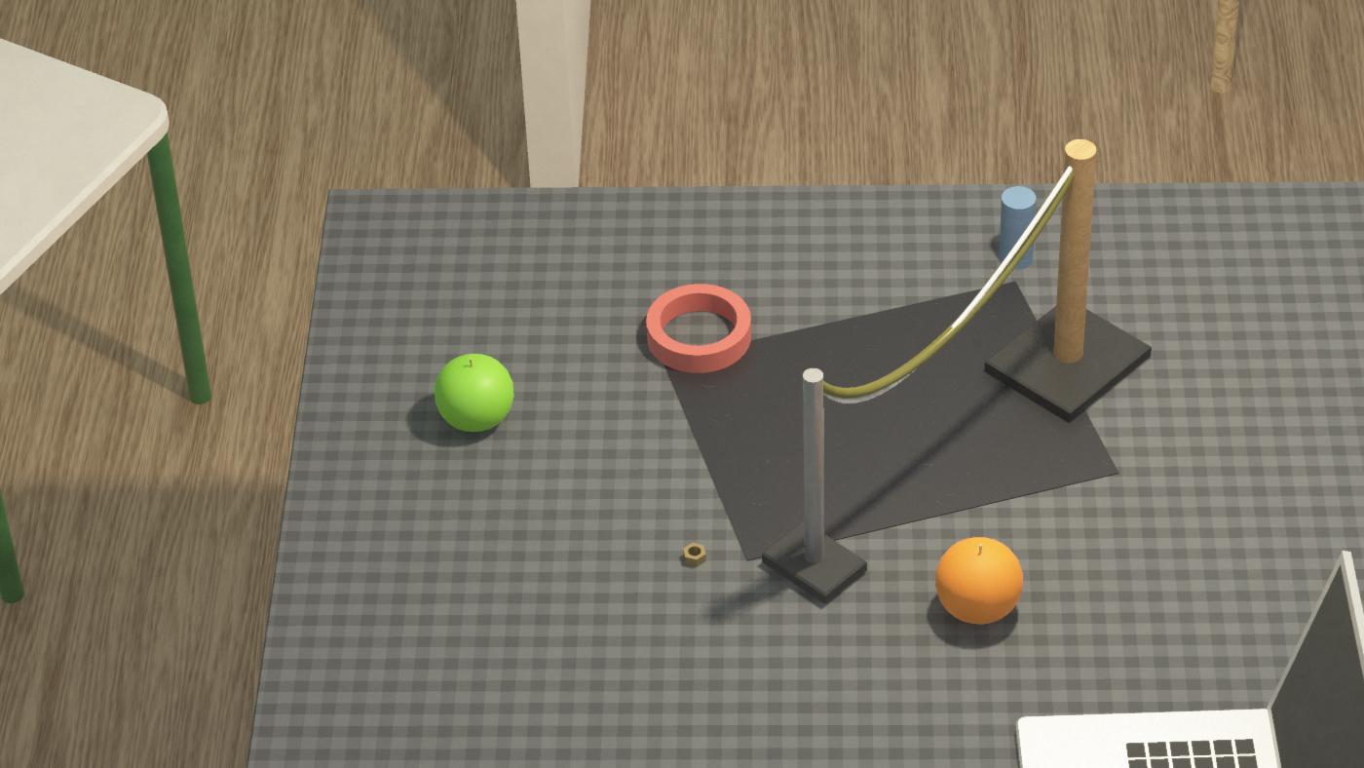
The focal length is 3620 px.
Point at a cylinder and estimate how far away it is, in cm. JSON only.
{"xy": [1016, 221], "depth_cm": 358.1}
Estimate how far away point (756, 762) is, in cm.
317.5
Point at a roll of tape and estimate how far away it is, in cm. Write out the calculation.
Pixel: (704, 353)
Endpoints: (647, 328), (750, 328)
Apparent size = 750 - 647 = 103 px
Actual size ≈ 10.1 cm
Depth = focal length × actual size / apparent size = 3620 × 10.1 / 103 = 355.0 cm
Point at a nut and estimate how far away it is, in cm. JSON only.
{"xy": [695, 558], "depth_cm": 333.9}
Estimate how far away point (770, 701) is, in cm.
322.5
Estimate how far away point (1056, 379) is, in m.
3.49
